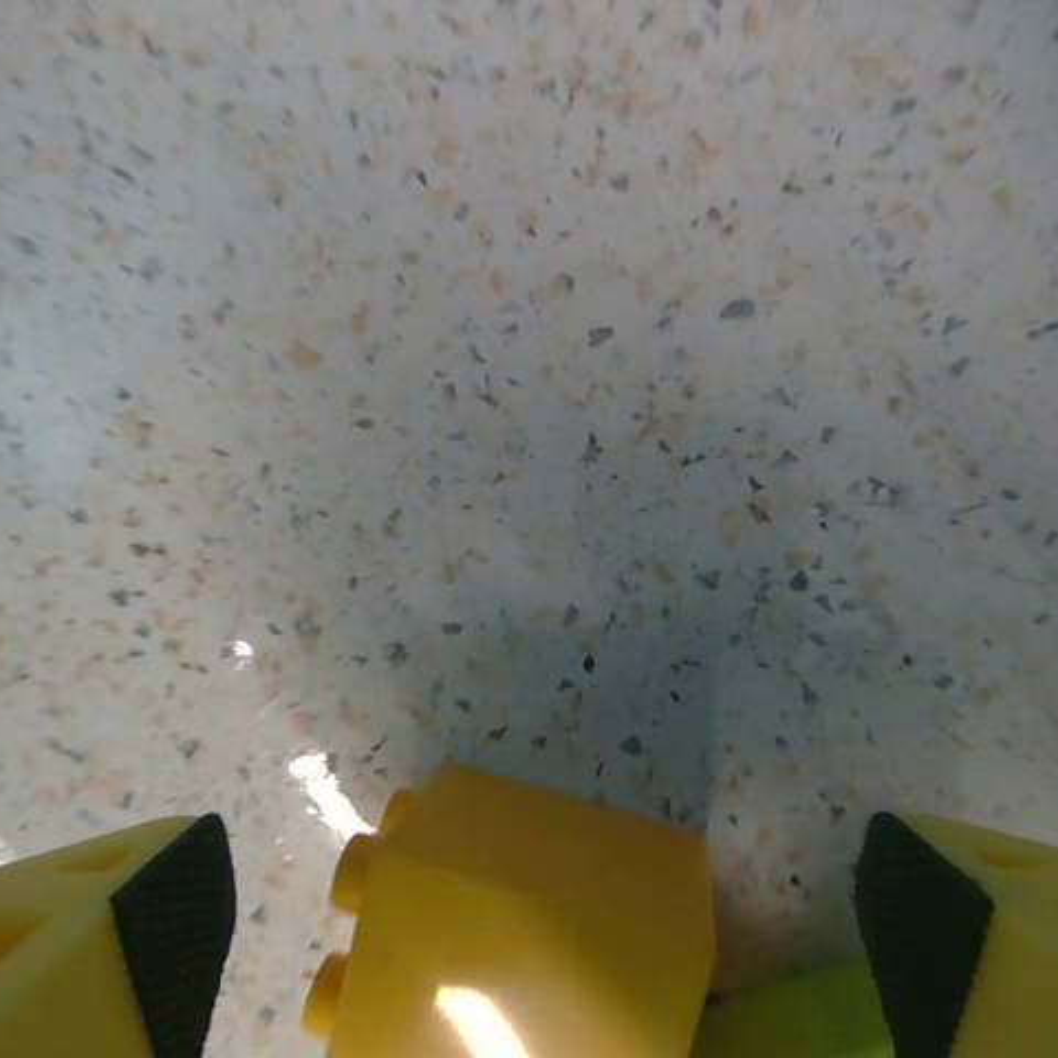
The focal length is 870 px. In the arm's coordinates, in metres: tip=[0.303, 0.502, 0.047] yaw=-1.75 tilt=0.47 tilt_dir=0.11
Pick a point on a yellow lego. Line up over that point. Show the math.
Yellow lego: at (536, 924)
Where the gripper would land: (552, 836)
Error right in the image ~ -0.001 m
Error up in the image ~ -0.006 m
Image right, in the arm's axes = (cos(yaw), sin(yaw)) = (cos(-1.75), sin(-1.75)) = (-0.178, -0.984)
Image up, in the arm's axes = (-sin(yaw), cos(yaw)) = (0.984, -0.178)
Move = error right * image right + error up * image up = -0.001 * (-0.178, -0.984) + (-0.006) * (0.984, -0.178) = (-0.006, 0.002) m
Goal = tip + move = (0.303, 0.502) + (-0.006, 0.002) = (0.297, 0.504) m
Length of the move = sqrt((-0.006)**2 + 0.002**2) = 0.006 m
Already lined up (within 0.02 m)? 0.006 < 0.02, so yes
